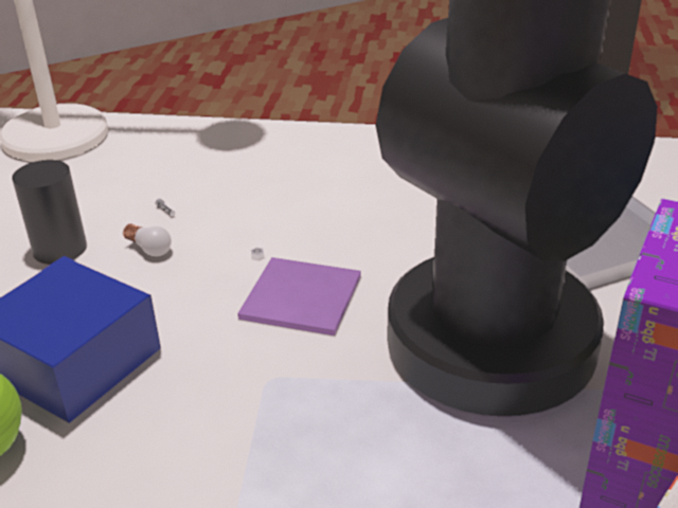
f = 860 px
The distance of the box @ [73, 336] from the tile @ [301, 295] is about 17 cm.
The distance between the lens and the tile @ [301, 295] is 62 cm.
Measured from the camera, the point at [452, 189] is 47 cm away.
